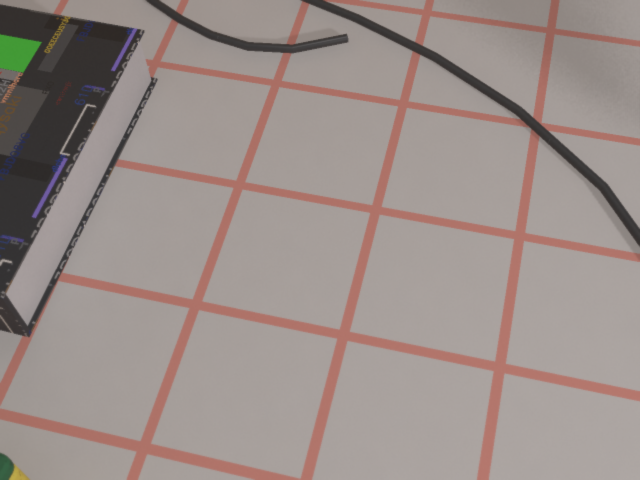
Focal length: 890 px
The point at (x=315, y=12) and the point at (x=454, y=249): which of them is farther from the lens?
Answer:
Farther: the point at (x=315, y=12)
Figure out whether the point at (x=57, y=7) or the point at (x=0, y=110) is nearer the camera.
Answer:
the point at (x=0, y=110)
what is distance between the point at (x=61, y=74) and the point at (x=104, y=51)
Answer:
The distance is about 1.8 cm.
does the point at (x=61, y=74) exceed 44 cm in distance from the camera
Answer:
No.
